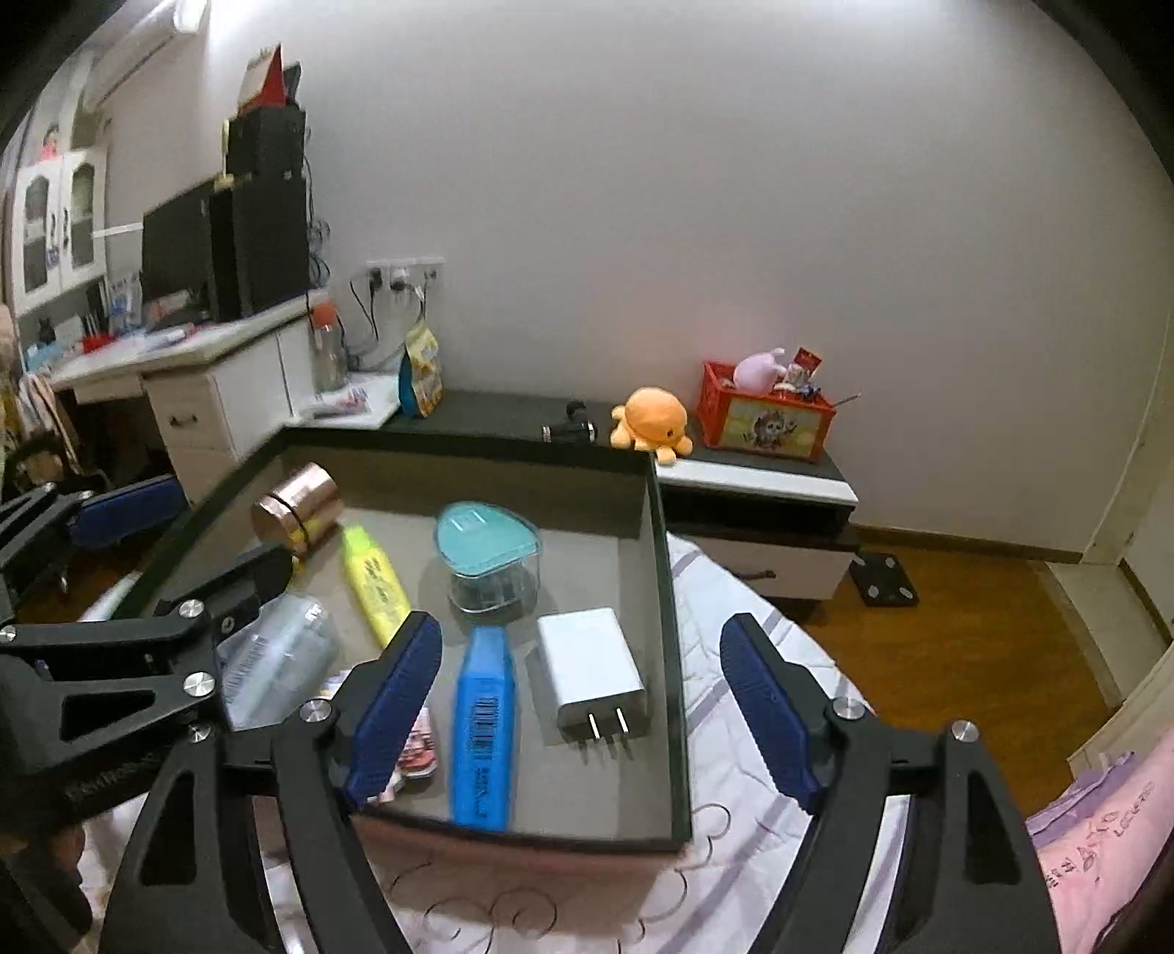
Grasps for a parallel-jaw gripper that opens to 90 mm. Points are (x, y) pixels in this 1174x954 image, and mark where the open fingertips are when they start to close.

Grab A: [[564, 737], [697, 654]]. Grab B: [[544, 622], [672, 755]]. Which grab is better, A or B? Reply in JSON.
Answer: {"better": "A", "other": "finger_hits_object"}

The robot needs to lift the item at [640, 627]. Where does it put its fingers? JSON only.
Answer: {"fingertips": [[503, 674], [700, 691]]}

